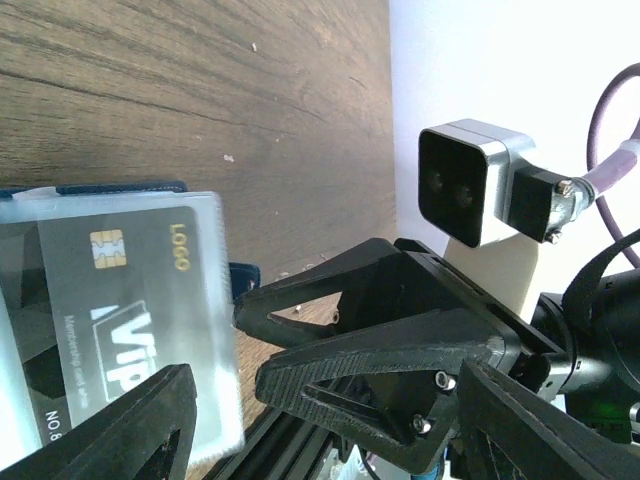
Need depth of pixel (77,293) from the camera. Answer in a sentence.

The distance between the lens and pixel (77,293) is 4.5 inches.

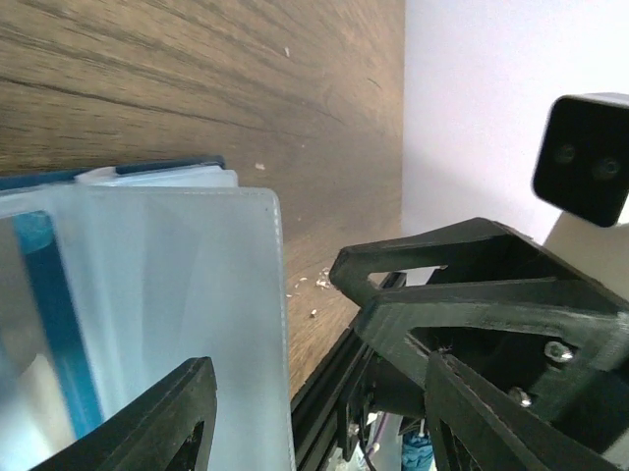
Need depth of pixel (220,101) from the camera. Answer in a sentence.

The distance between the lens and pixel (220,101) is 6.8 inches.

